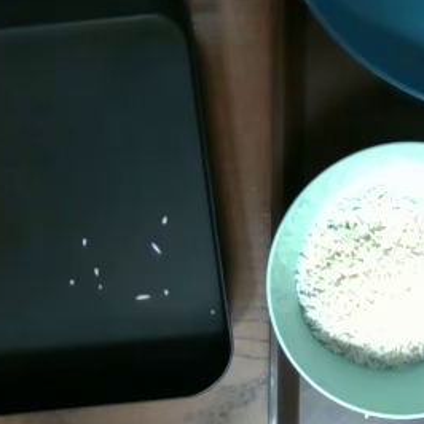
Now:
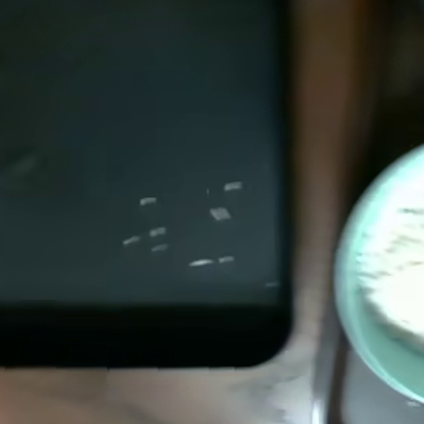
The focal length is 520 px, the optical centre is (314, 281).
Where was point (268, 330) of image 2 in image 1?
[213, 357]
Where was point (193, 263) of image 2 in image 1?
[136, 299]
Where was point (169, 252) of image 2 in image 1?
[111, 290]
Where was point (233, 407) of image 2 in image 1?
out of view
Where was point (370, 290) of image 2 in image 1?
[310, 308]
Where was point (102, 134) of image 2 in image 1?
[34, 182]
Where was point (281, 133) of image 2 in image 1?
[206, 164]
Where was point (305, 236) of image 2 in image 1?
[241, 261]
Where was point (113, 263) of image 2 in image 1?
[57, 306]
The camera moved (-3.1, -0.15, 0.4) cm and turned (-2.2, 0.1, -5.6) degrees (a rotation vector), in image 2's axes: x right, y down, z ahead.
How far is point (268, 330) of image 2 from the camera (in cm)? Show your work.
In image 1: (213, 357)
Lens distortion: small
With the camera's turn undone = (213, 357) rotated by (2.2, -0.1, 5.6) degrees = (207, 327)
Shift in x = 207 − 268 = -61 px
Pixels from centre = 207 − 314 = -107 px
Depth = (focal length × move right − pixels from centre × move ahead) ÷ shift = (520 × (-3.1) − (-107) × 0.4) ÷ (-61) = (-1612 − (-42.8)) ÷ (-61) = -1569.2 ÷ (-61) = 25.7 cm
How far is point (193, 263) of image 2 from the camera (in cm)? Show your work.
In image 1: (136, 299)
Lens distortion: small
With the camera's turn undone = (136, 299) rotated by (2.2, -0.1, 5.6) degrees = (135, 262)
Shift in x = 135 − 193 = -58 px
Pixels from centre = 135 − 314 = -179 px
Depth = (focal length × move right − pixels from centre × move ahead) ÷ shift = (520 × (-3.1) − (-179) × 0.4) ÷ (-58) = (-1612 − (-71.6)) ÷ (-58) = -1540.4 ÷ (-58) = 26.6 cm
